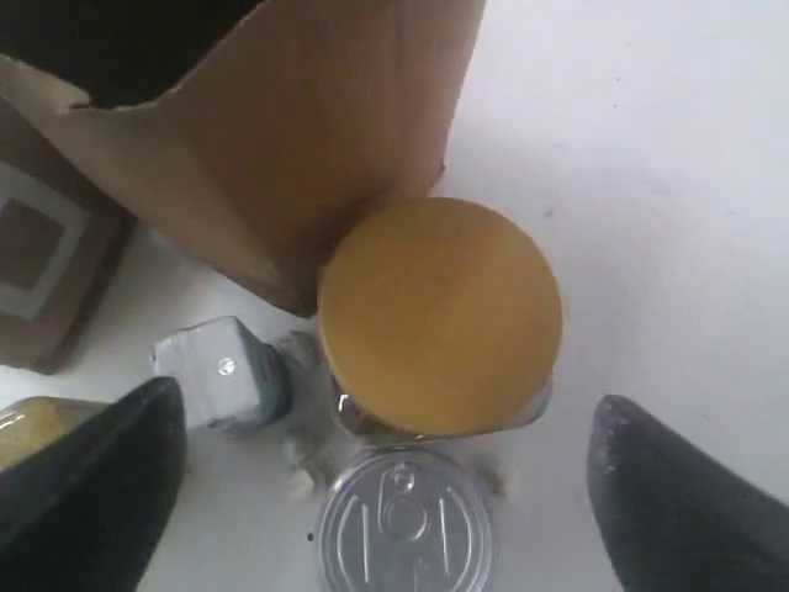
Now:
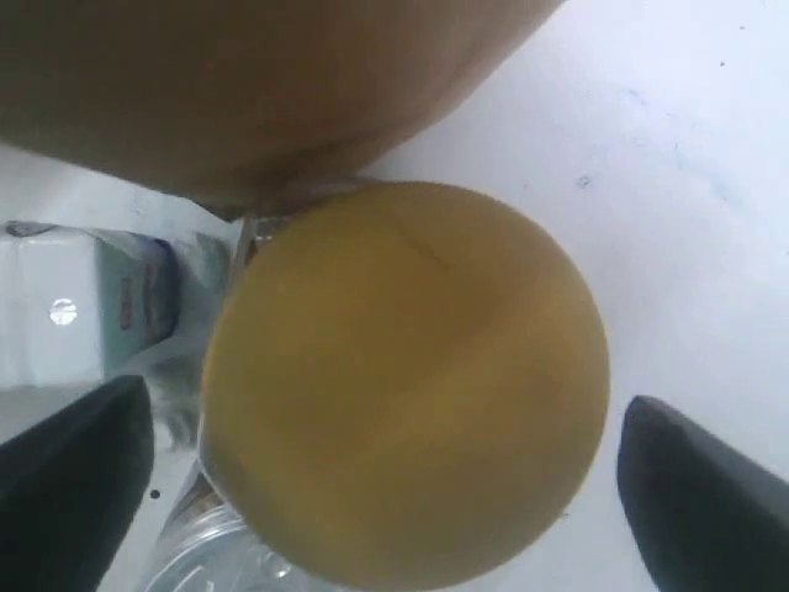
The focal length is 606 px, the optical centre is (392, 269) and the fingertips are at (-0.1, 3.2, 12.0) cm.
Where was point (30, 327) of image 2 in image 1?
[208, 381]
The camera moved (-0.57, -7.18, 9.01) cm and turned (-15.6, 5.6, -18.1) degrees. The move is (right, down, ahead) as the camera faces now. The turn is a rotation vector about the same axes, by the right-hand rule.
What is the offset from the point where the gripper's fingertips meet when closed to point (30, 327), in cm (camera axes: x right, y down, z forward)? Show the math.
Match in image 1: (208, 381)
Lens distortion: small
With the camera's turn undone = (208, 381) rotated by (15.6, -5.6, 18.1) degrees = (141, 144)
Shift in y = 144 - 327 = -183 px
Pixels from centre = 144 - 269 = -125 px
Depth = (focal length * move down - pixels from centre * move ahead) / shift = (606 * (-7.18) - (-125) * 9.01) / (-183) = (-4351.08 - (-1126.25)) / (-183) = -3224.83 / (-183) = 17.6 cm
Right of the camera = (x - centre x) * depth / focal length = (30 - 392) * 17.6 / 606 = -10.5 cm
Down from the camera = (y - centre y) * depth / focal length = (327 - 269) * 17.6 / 606 = 1.7 cm
Offset = (right, down, depth) - fingertips = (-10.5, 1.7, 17.6) - (-0.1, 3.2, 12.0) = (-10.4, -1.5, 5.6) cm
If I closed now, would that point be between the fingertips? no
